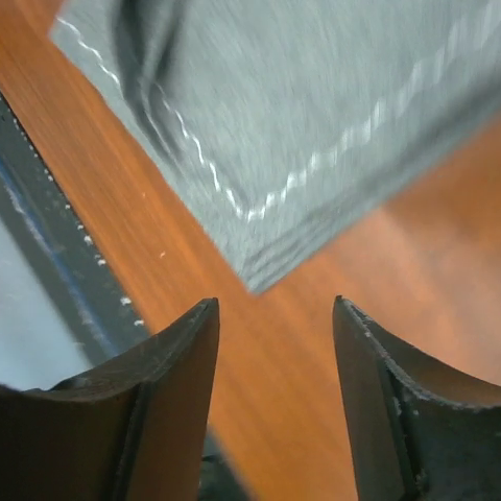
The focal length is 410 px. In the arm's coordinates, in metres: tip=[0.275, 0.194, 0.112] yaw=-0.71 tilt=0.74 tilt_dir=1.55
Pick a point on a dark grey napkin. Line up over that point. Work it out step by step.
Dark grey napkin: pixel (285, 114)
Going straight down, the gripper lands at: (368, 237)
Gap right in the picture ≈ -0.053 m
Gap up in the picture ≈ 0.066 m
Picture right, in the arm's axes = (cos(yaw), sin(yaw)) = (cos(-0.71), sin(-0.71)) = (0.758, -0.652)
Picture up, in the arm's axes = (-sin(yaw), cos(yaw)) = (0.652, 0.758)
Move = gap right * picture right + gap up * picture up = -0.053 * (0.758, -0.652) + 0.066 * (0.652, 0.758) = (0.003, 0.085) m
New position = tip + move = (0.275, 0.194) + (0.003, 0.085) = (0.278, 0.279) m
Distance to move = sqrt(0.003^2 + 0.085^2) = 0.085 m
Already lined up (within 0.02 m)? 0.085 >= 0.02, so no
